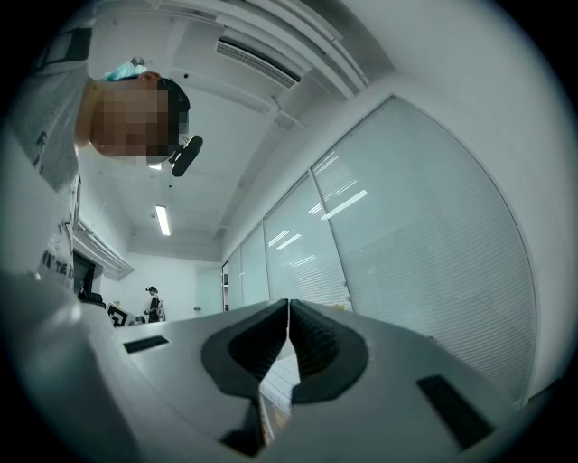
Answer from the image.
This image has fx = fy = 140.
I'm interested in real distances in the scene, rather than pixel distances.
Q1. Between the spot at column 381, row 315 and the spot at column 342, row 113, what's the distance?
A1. roughly 1843 mm

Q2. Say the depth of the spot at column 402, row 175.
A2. roughly 690 mm

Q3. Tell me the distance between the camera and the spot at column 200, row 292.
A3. roughly 3490 mm

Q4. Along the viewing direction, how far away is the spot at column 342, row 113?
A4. roughly 1132 mm

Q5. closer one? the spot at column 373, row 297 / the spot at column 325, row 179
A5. the spot at column 373, row 297

